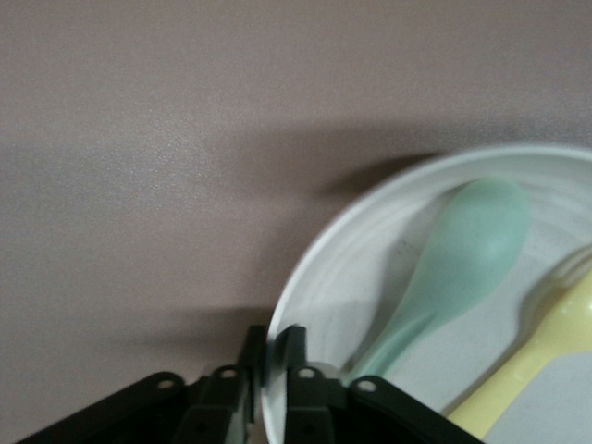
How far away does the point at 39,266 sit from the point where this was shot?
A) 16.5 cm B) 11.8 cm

A) 16.5 cm

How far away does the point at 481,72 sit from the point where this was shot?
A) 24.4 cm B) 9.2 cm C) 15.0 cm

C) 15.0 cm

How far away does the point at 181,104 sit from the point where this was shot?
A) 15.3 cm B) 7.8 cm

A) 15.3 cm

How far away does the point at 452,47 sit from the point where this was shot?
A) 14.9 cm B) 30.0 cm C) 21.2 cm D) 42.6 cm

A) 14.9 cm

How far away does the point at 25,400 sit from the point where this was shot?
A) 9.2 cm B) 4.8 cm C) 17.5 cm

C) 17.5 cm

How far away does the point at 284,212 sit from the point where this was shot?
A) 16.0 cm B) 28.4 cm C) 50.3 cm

A) 16.0 cm

